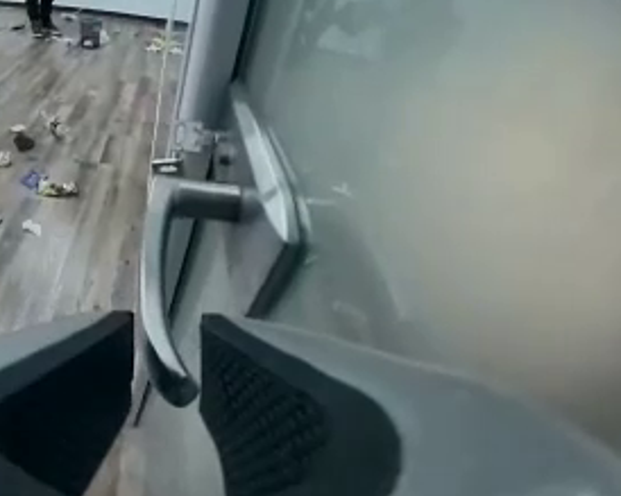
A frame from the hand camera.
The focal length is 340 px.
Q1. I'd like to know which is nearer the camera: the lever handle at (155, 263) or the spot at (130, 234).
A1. the lever handle at (155, 263)

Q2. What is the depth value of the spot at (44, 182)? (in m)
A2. 1.27 m

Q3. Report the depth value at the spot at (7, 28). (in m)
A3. 2.08 m

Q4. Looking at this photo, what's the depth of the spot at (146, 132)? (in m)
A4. 1.84 m

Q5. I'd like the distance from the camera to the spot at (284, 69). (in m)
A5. 0.17 m

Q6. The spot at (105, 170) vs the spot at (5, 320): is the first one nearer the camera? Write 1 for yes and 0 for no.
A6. 0

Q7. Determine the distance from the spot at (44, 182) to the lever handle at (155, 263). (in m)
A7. 1.64 m

